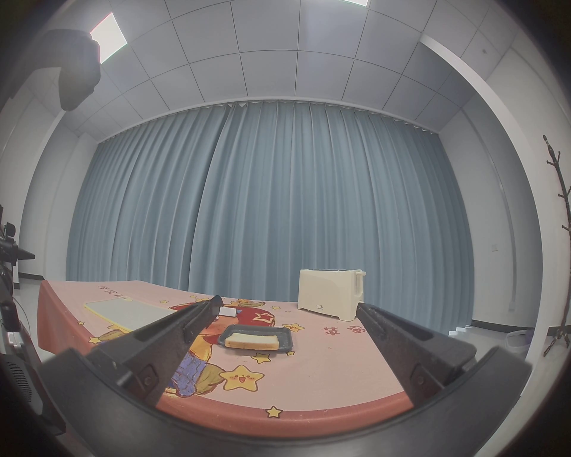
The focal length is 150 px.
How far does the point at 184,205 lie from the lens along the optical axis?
126.8 centimetres

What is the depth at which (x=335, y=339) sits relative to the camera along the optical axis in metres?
0.30

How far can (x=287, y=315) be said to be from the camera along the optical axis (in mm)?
477

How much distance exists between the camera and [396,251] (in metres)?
1.20

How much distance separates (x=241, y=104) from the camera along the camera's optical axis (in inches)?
63.48

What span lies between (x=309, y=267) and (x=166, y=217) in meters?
1.39

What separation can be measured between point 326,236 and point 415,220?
96.5cm

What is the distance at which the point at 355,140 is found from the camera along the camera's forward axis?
147.6 centimetres

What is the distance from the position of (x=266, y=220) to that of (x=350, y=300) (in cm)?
93.7

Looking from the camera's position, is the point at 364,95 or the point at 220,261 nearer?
the point at 220,261

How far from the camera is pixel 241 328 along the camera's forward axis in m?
0.34

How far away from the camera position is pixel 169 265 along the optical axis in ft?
3.76

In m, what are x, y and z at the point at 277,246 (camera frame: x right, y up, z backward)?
(-0.060, -0.142, -1.205)

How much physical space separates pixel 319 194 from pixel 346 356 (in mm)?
1224

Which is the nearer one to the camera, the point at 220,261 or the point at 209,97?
the point at 220,261

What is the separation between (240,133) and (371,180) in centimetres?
142.4

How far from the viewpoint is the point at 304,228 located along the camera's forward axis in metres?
1.24

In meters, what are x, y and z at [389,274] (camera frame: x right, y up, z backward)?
(0.907, -0.402, -1.159)

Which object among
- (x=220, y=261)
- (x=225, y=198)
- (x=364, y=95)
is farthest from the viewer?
(x=364, y=95)

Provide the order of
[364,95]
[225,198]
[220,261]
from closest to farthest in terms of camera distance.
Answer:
1. [220,261]
2. [225,198]
3. [364,95]

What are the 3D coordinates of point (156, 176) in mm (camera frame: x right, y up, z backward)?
(-1433, 578, -1353)

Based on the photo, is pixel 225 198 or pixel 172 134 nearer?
pixel 225 198

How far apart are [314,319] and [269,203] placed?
0.99m
